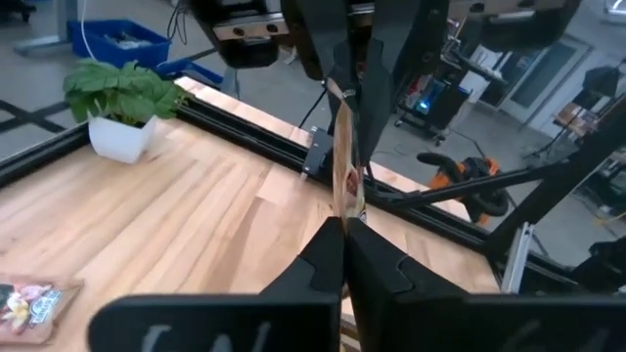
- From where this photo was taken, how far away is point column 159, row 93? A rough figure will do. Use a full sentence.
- The camera sees point column 159, row 93 at a depth of 16 in.
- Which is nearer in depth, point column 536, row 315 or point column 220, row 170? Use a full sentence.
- Comparing point column 536, row 315 and point column 220, row 170, the smaller distance from the camera belongs to point column 536, row 315.
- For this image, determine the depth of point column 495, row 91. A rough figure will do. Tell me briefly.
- The depth of point column 495, row 91 is 179 in.
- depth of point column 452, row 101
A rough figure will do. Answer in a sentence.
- The camera's distance to point column 452, row 101 comes out to 148 in.
